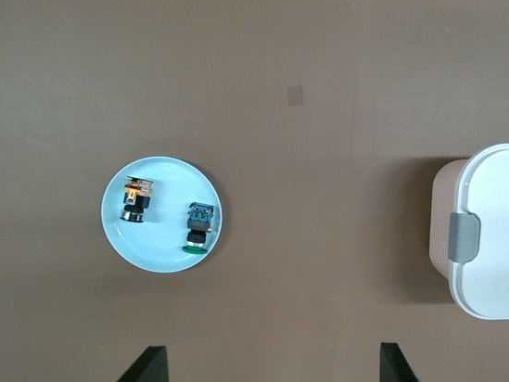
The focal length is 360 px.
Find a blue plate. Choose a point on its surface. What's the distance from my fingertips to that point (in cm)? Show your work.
Where the fingertips would meet: pixel (276, 351), depth ~ 16.4 cm
Blue plate: pixel (150, 244), depth ~ 58.2 cm
Forward = object depth - fingertip depth = 58.2 - 16.4 = 41.8 cm
Right of the fingertips ~ -23.0 cm
Down from the fingertips ~ -1.6 cm
Distance = sqrt(forward**2 + right**2 + down**2) = sqrt(41.8**2 + (-23.0)**2 + (-1.6)**2) = 47.7 cm
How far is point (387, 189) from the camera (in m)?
0.600
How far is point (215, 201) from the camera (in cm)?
57.5
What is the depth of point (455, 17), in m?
0.564
